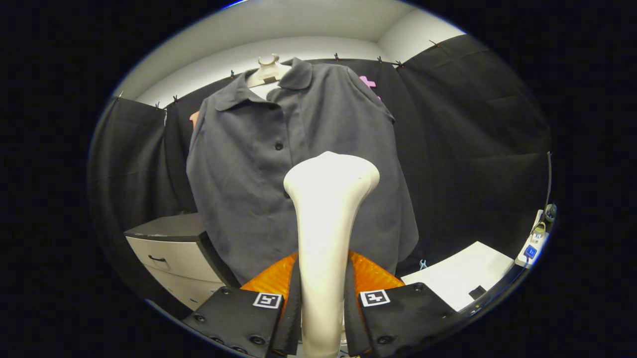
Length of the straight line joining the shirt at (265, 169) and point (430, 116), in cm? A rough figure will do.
117

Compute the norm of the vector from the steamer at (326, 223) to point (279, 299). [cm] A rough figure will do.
7

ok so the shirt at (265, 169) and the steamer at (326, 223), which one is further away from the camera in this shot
shirt

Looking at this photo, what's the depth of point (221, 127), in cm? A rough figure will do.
28

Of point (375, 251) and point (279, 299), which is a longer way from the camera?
point (375, 251)

